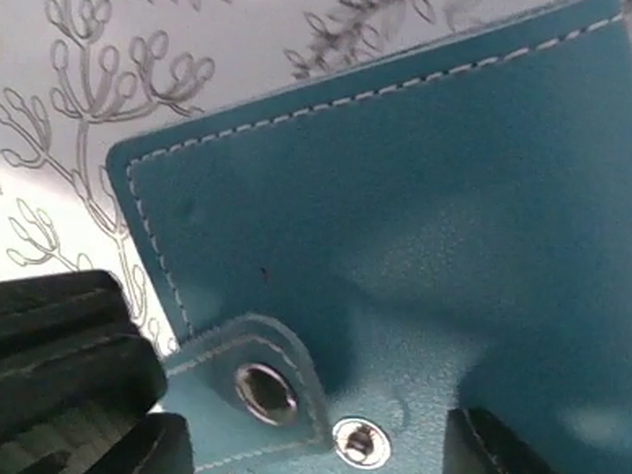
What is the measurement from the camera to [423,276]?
0.292ft

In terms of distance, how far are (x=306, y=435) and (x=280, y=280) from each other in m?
0.02

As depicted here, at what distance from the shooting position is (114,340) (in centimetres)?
9.0

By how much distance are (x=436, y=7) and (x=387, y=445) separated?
0.201 ft

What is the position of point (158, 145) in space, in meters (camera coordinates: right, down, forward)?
(-0.022, -0.013, 0.096)

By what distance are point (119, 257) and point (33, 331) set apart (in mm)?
50

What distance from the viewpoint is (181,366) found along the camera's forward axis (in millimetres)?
105

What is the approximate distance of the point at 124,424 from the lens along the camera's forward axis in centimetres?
9.1

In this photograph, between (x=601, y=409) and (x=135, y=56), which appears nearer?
(x=601, y=409)

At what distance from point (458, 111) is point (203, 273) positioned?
4.2 centimetres

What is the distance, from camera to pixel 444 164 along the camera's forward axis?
8.3 cm

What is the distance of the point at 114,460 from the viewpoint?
0.08 metres

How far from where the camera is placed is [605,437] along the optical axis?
90mm

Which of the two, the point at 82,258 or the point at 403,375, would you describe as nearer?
the point at 403,375

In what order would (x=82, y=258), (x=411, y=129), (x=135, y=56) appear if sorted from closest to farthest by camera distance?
(x=411, y=129) < (x=135, y=56) < (x=82, y=258)

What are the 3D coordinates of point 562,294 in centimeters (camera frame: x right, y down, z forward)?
(3.0, 0.7, 8.5)

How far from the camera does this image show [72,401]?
80 mm

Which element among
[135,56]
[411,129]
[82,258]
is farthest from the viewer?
[82,258]

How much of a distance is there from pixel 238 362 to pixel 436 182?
39 millimetres

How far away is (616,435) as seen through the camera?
0.294ft

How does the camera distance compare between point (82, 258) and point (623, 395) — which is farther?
point (82, 258)

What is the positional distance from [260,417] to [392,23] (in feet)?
0.19

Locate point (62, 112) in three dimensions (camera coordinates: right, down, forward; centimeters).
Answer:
(-4.7, -2.3, 12.7)
